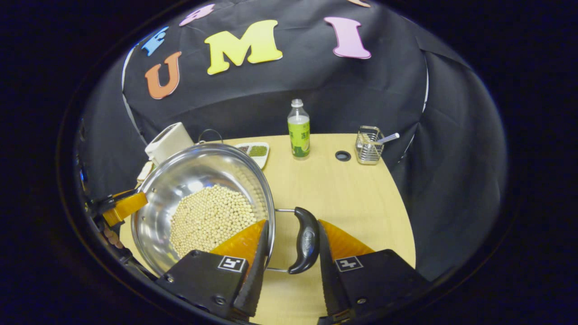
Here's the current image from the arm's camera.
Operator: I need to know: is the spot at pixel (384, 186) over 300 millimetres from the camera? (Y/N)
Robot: Y
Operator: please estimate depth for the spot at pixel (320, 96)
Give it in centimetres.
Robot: 56.9 centimetres
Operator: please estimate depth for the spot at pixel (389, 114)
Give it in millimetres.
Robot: 596 millimetres
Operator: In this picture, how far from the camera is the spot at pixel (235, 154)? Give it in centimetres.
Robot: 19.2 centimetres
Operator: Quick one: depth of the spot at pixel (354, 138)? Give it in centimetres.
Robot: 56.1 centimetres
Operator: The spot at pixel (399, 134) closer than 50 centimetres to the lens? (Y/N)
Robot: N
